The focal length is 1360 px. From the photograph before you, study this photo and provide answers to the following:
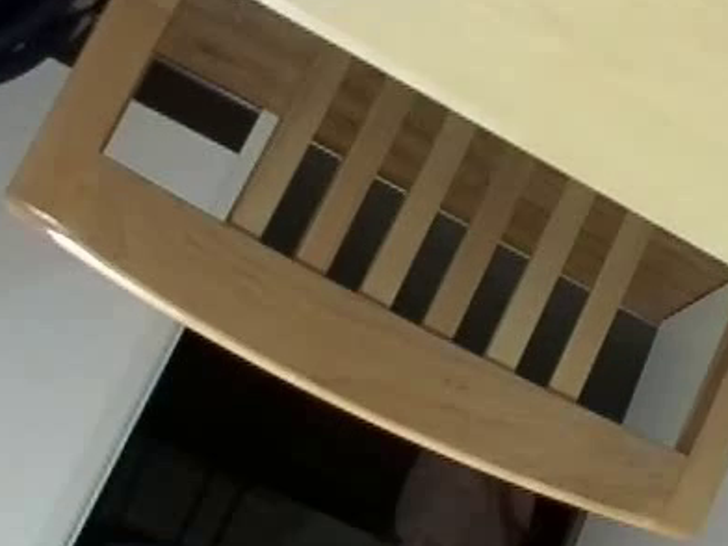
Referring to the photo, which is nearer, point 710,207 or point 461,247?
point 710,207

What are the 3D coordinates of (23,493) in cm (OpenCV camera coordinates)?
(-54.6, 36.7, 238.0)

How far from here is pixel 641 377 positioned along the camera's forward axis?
2900 millimetres

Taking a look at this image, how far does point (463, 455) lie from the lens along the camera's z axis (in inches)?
34.30

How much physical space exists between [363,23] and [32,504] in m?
1.858

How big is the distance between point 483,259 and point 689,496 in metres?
0.207

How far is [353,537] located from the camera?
15.834 ft

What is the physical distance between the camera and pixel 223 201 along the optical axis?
2.663 m

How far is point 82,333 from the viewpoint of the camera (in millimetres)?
2451

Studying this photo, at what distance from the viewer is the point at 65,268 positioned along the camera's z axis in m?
2.474

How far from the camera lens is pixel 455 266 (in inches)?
35.22

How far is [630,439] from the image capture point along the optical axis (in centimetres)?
88.5

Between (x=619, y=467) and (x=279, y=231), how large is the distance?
0.263 m

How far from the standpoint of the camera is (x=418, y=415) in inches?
34.30

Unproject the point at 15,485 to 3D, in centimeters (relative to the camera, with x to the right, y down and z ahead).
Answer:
(-55.7, 35.5, 238.1)

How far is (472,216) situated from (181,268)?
22.4 centimetres

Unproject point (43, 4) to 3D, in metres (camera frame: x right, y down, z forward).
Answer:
(-0.464, -0.396, 2.267)

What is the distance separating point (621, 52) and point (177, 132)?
213.8 centimetres

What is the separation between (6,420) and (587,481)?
5.551 feet
